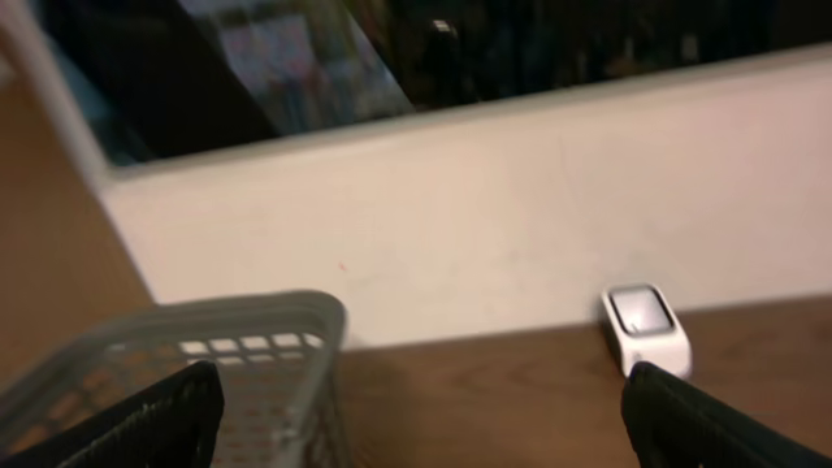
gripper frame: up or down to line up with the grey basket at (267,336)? down
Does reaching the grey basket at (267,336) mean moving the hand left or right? left
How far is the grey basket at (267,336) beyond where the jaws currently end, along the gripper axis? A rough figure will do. 11 in
